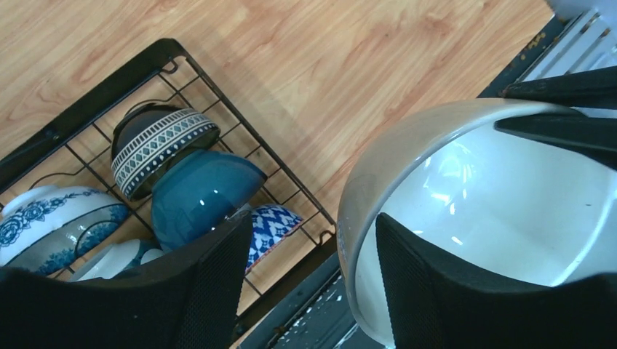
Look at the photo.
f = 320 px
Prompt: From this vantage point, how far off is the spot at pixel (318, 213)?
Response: 410 millimeters

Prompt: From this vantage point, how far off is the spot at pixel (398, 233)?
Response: 113 millimeters

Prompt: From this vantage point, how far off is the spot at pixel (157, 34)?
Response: 373 millimeters

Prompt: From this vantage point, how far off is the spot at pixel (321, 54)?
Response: 408 millimeters

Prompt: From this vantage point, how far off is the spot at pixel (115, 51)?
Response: 366 millimeters

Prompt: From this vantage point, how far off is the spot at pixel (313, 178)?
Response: 410 millimeters

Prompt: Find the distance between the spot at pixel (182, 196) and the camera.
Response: 270 millimeters

